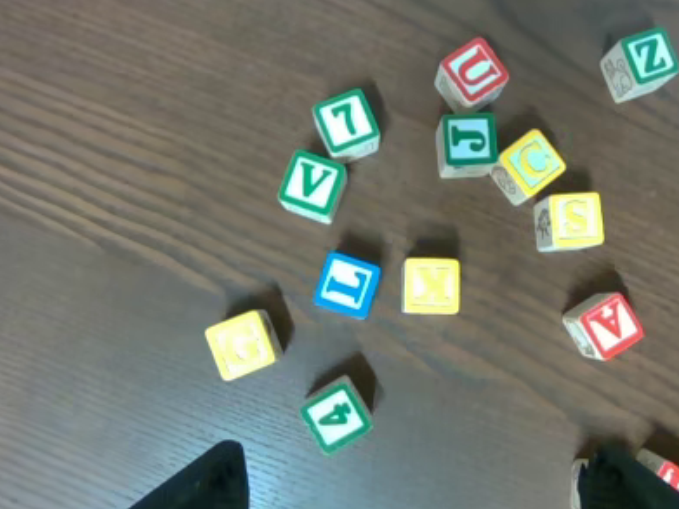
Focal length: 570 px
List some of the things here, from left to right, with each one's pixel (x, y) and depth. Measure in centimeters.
yellow letter block: [243, 344]; 30.2 cm
green letter block: [311, 188]; 31.0 cm
blue letter block: [348, 285]; 30.7 cm
yellow letter block: [429, 285]; 31.2 cm
green letter block: [468, 146]; 31.8 cm
red letter block: [469, 79]; 32.1 cm
yellow letter block: [530, 164]; 32.0 cm
yellow letter block: [570, 221]; 32.2 cm

